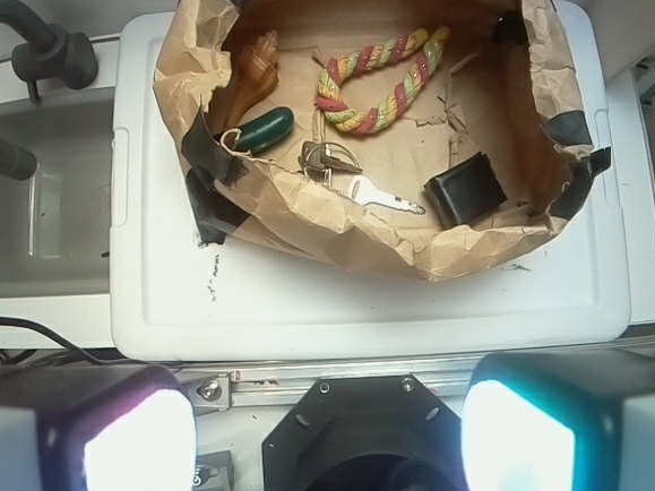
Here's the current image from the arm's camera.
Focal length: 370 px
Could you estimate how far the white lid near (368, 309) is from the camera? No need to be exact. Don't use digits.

twenty-nine centimetres

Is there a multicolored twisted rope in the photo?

Yes, there is a multicolored twisted rope.

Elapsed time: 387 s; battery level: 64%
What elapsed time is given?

The elapsed time given is 387 s.

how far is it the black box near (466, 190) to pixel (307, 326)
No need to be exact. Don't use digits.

sixteen centimetres

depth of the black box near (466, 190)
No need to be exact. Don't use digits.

twenty-eight centimetres

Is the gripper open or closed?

The gripper is open.

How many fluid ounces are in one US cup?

There are 8 fluid ounces in one US cup.

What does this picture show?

A camera above a gripper looks down at a white plastic surface holding an open brown paper bag with a colorful rope, keys, a shell, a dark green object and a black box-like object inside.

